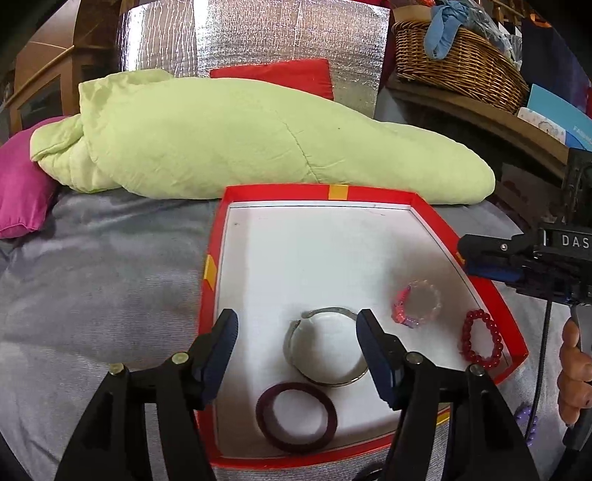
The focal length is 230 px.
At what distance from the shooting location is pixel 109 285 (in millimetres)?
177

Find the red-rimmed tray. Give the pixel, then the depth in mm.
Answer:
[214,237], 197 mm

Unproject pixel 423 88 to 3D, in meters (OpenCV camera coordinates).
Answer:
(0.416, -0.509, 0.549)

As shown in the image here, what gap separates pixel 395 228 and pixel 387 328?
0.144 meters

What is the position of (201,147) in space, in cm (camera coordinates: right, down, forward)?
(-10.8, -10.7, 23.2)

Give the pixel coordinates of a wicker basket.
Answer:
(459, 65)

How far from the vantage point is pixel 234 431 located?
10.0 cm

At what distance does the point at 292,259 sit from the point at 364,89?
0.837 metres

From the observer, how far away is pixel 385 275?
20.7 centimetres

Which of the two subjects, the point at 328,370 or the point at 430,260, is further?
the point at 430,260

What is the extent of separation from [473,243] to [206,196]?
296 mm

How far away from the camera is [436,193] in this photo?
31.1 centimetres

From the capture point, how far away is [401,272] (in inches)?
8.28

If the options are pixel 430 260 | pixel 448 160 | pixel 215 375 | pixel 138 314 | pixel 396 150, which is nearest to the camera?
pixel 215 375

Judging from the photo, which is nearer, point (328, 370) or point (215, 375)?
point (215, 375)

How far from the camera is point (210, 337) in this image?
0.088 metres

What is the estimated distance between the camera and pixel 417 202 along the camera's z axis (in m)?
0.296

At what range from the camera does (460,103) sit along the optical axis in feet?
1.414

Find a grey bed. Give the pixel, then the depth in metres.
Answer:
(108, 267), 0.195 metres

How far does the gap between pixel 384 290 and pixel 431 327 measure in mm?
56
